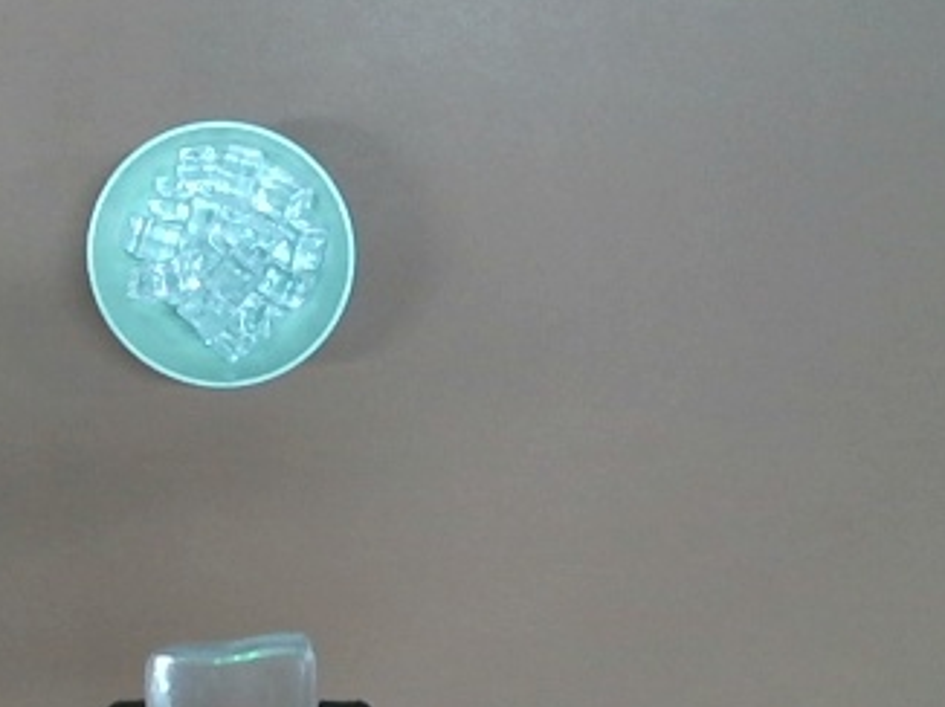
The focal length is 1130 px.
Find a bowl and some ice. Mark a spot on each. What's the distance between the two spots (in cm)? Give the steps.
Bowl: at (152, 334), depth ~ 58.3 cm
Ice: at (230, 705), depth ~ 16.1 cm
Offset across the image ~ 9.3 cm
Depth offset = 58.3 - 16.1 = 42.2 cm
Straight-line distance = sqrt(offset across the image**2 + depth offset**2) = sqrt(9.3**2 + 42.2**2) = 43.2 cm
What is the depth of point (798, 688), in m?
0.67
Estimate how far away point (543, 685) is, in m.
0.67
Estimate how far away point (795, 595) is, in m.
0.65
